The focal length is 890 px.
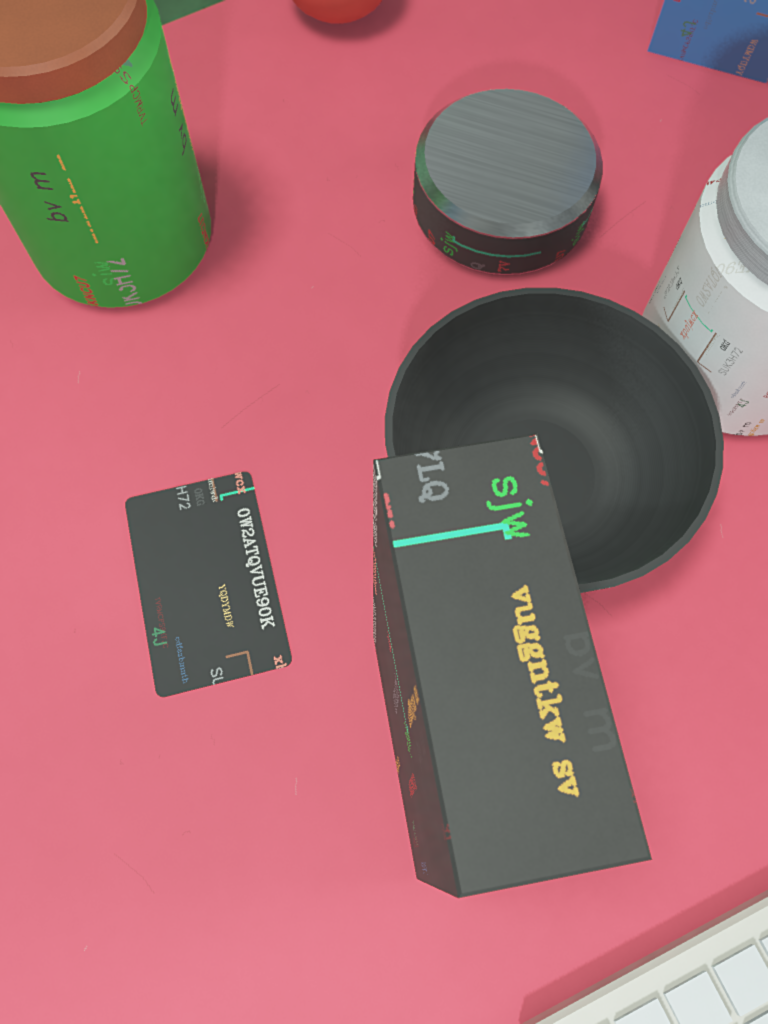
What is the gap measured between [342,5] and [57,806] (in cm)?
39.3

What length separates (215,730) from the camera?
0.340 meters

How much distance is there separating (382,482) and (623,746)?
19.7 centimetres

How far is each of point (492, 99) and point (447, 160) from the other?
0.138 ft

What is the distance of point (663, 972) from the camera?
0.299 meters

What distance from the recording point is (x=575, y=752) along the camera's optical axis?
0.567ft

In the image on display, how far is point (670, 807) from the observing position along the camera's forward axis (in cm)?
33.1

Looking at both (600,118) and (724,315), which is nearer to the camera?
(724,315)

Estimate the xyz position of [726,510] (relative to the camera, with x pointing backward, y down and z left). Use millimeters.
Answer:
(-375, -1, -144)

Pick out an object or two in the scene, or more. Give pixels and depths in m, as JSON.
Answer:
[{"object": "card", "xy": [206, 584], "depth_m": 0.360}, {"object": "box", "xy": [493, 675], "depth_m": 0.178}]

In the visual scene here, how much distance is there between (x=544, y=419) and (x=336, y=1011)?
24.2 centimetres

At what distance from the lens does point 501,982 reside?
0.310 metres

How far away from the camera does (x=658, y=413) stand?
1.201 ft

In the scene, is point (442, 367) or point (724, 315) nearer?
point (724, 315)

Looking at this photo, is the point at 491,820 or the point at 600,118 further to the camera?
the point at 600,118

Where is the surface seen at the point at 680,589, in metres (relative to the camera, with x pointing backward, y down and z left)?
(-0.362, 0.032, -0.121)

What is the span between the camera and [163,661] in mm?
348

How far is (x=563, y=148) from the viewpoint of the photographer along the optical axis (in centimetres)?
40.0
